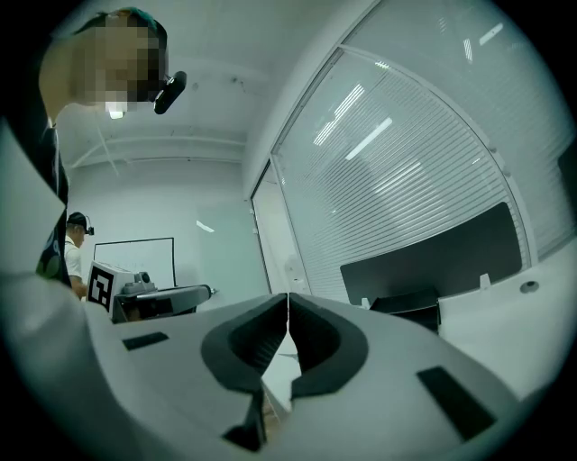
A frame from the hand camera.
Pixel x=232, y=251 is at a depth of 6.0 feet.
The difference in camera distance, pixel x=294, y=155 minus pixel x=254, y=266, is -2.4 feet.
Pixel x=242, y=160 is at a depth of 7.7 feet.
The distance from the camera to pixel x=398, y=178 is 1.6 feet.
